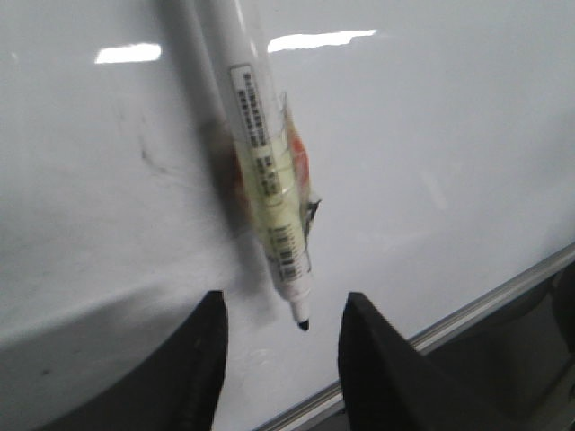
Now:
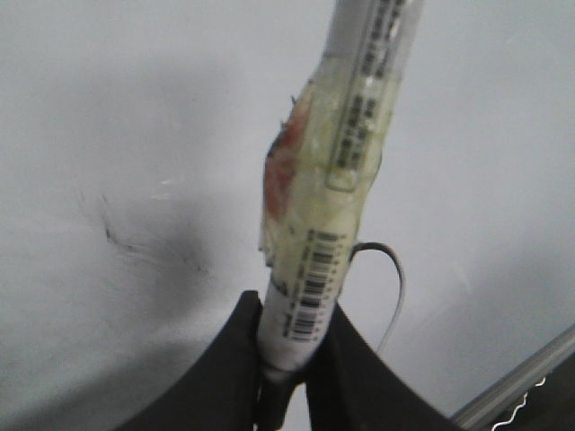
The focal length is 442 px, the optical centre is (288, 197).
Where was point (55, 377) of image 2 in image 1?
[95, 290]
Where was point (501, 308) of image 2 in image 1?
[494, 247]
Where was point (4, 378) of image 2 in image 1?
[47, 290]
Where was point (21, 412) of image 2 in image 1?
[61, 320]
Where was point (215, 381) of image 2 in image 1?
on the gripper
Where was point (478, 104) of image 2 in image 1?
[530, 47]
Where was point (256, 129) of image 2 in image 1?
[311, 58]
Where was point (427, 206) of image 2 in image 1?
[455, 150]
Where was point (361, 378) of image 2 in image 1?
on the gripper
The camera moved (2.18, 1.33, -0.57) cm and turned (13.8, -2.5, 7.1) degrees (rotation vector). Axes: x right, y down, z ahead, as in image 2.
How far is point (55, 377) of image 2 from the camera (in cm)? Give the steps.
Match in image 1: (95, 290)
Lens distortion: small
Corrected for the turn = (95, 290) rotated by (-13.8, 2.5, -7.1) degrees = (122, 431)
Shift in x = 122 - 55 = 67 px
Pixels from centre = 122 - 288 = -166 px
Depth = (focal length · move right - pixels from centre · move ahead) / shift = (442 · 2.18 - (-166) · (-0.57)) / 67 = (963.56 - 94.62) / 67 = 868.94 / 67 = 13.0 cm
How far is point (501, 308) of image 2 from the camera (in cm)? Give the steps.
Match in image 1: (494, 247)
Lens distortion: small
Corrected for the turn = (494, 247) rotated by (-13.8, 2.5, -7.1) degrees = (541, 332)
Shift in x = 541 - 501 = 40 px
Pixels from centre = 541 - 288 = 253 px
Depth = (focal length · move right - pixels from centre · move ahead) / shift = (442 · 2.18 - 253 · (-0.57)) / 40 = (963.56 - (-144.21)) / 40 = 1107.77 / 40 = 27.7 cm
